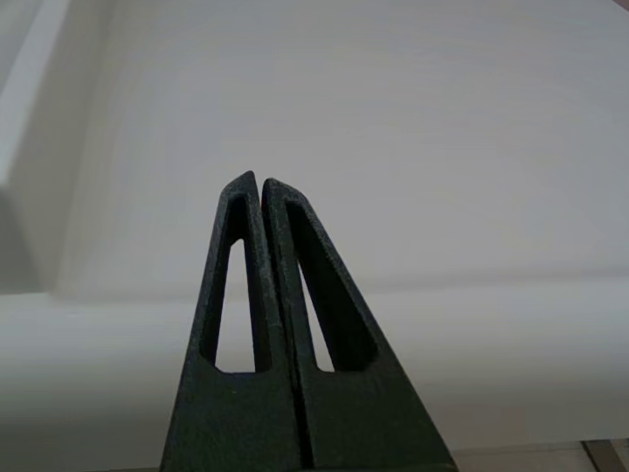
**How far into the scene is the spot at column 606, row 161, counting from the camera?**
29.9 centimetres.

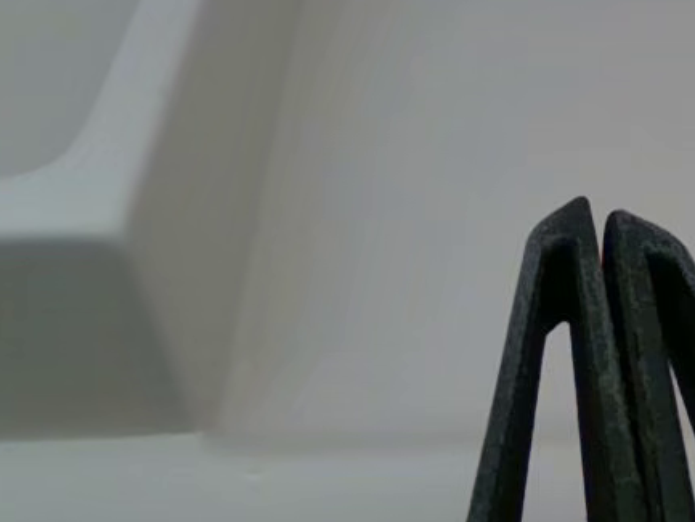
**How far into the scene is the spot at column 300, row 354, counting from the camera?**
23.5 centimetres.

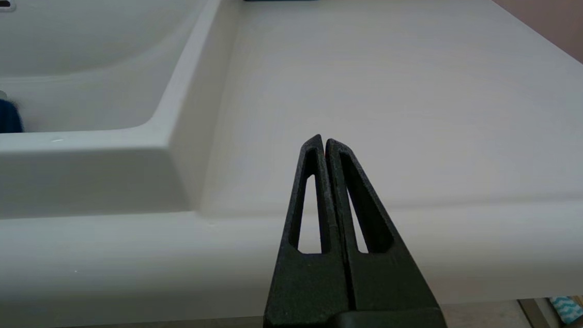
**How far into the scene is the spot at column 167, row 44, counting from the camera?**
42.8 centimetres.

